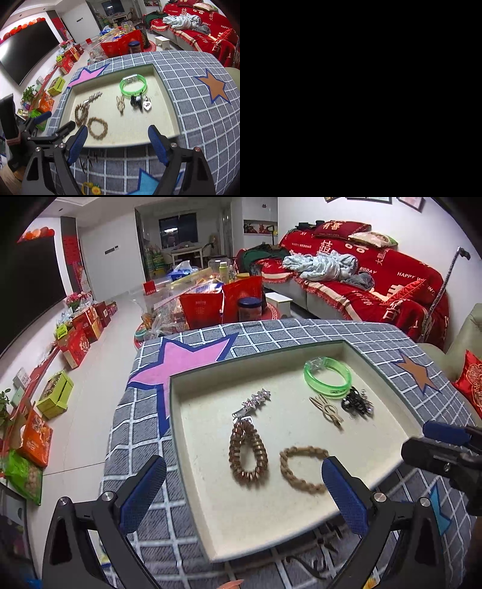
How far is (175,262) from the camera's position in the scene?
391.3 centimetres

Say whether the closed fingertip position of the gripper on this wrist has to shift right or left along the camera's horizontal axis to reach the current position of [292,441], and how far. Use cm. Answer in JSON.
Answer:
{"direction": "right", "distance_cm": 5.5}

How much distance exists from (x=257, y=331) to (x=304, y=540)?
366mm

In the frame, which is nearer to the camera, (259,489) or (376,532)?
(376,532)

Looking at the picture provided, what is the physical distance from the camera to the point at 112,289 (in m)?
2.926

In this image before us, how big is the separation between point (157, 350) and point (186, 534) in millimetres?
319

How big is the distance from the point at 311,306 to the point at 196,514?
166.8cm

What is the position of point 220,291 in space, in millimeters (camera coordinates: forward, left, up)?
(583, 81, 403)

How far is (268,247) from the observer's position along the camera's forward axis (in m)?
2.112

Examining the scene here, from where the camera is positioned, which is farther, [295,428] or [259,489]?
[295,428]

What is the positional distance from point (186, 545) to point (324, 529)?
0.425 feet

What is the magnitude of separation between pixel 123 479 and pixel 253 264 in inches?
104.72

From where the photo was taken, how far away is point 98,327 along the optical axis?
171.7 centimetres

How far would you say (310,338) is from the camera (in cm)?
35.3

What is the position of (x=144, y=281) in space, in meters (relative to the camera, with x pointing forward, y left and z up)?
(3.255, 2.348, 2.913)

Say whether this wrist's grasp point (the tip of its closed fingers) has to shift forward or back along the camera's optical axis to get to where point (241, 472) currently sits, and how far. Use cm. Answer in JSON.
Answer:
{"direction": "forward", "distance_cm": 3.9}

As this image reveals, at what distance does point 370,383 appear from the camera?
0.812ft

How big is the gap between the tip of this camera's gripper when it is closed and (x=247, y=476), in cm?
5.2

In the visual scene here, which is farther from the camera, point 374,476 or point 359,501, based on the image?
point 374,476

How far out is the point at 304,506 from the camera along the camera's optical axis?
151 mm

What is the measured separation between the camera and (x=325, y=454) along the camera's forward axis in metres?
0.179

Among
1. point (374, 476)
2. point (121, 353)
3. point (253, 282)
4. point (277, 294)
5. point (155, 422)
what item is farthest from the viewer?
point (277, 294)

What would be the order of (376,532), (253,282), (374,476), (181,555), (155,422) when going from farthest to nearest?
(253,282), (155,422), (374,476), (181,555), (376,532)

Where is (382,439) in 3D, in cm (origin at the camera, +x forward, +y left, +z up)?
(19.0, -18.3, -4.8)

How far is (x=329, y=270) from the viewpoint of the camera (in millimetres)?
1060

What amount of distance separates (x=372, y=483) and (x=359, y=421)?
0.101 meters

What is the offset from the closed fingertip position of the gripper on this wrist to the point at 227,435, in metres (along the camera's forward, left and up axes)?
(0.077, 0.018, -0.001)
